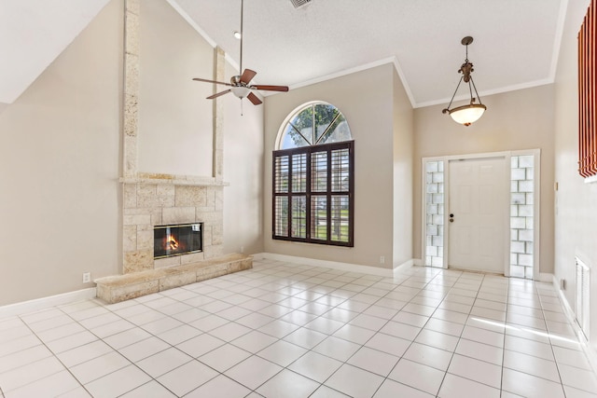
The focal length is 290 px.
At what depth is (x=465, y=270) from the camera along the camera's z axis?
5605mm

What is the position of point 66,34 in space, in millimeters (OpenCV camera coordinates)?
(-1818, -1287, 2307)

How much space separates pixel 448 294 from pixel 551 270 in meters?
2.08

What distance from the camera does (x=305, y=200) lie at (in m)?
6.07

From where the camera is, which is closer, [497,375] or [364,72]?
[497,375]

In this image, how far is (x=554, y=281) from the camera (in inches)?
183

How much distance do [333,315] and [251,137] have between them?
431cm

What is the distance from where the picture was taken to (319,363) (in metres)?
2.40

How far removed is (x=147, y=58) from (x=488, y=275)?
6.82 metres

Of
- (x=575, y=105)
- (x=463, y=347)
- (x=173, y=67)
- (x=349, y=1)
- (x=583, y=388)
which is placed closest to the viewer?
(x=583, y=388)

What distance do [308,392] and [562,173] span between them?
4376 millimetres

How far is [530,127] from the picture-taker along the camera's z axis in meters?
5.02

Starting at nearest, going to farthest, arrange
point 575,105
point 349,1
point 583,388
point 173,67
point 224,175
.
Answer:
1. point 583,388
2. point 575,105
3. point 349,1
4. point 173,67
5. point 224,175

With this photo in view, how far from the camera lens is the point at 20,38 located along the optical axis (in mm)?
2230

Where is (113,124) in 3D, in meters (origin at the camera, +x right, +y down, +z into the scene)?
(-2.65, -1.07, 4.20)

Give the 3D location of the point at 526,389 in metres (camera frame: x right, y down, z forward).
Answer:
(1.63, 1.36, 2.10)

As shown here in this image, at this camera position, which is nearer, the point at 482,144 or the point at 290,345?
the point at 290,345

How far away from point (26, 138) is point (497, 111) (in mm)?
7047

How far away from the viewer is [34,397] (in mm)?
1981

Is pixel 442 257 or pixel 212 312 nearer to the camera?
pixel 212 312

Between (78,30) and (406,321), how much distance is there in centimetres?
405

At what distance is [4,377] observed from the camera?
2.21m

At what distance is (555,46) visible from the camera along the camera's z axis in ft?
13.9
